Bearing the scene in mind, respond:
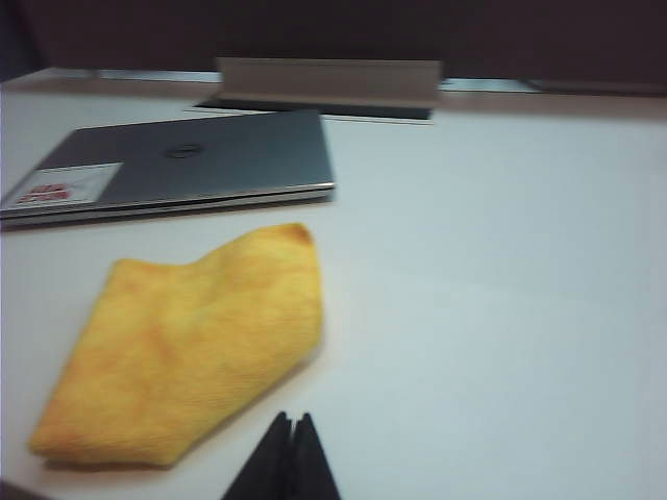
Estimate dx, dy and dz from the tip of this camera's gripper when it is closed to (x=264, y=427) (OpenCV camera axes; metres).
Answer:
(-0.031, 0.058, 0.157)

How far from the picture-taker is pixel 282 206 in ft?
1.495

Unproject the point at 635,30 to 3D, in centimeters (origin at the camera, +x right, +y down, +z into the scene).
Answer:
(38.1, -28.1, 61.0)

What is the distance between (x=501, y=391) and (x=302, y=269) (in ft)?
0.444

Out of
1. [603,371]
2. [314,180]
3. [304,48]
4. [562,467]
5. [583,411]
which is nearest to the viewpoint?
[562,467]

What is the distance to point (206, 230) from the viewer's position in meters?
0.426

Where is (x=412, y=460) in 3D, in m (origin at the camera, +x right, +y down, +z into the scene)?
(0.035, 0.104, 0.232)

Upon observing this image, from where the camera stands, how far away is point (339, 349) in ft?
0.972

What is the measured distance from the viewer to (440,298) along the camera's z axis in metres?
0.331

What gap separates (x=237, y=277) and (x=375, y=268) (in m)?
0.112

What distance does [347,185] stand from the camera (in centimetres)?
48.4

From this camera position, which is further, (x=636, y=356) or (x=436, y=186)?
(x=436, y=186)

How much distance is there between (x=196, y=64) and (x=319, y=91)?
0.811 ft

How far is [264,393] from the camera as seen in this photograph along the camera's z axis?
0.891 ft

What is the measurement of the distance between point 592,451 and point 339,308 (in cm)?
16.6

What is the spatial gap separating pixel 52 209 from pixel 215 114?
332 millimetres

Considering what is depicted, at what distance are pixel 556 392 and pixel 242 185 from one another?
12.59 inches

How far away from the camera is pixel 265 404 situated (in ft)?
0.868

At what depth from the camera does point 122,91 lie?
849 millimetres

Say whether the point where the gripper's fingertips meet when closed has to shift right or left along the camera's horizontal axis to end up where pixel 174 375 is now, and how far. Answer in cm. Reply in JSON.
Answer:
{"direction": "left", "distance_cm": 7.8}

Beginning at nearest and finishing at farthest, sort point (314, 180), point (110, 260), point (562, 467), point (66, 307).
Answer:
point (562, 467), point (66, 307), point (110, 260), point (314, 180)

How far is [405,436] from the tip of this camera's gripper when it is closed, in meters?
0.164

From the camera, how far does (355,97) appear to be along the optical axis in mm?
742

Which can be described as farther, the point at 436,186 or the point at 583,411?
the point at 436,186

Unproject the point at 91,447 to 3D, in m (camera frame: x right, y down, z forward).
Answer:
(-0.119, 0.095, 0.228)

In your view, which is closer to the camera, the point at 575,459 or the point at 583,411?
the point at 575,459

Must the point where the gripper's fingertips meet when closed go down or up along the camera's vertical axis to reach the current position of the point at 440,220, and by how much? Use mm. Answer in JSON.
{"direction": "up", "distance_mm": 62}
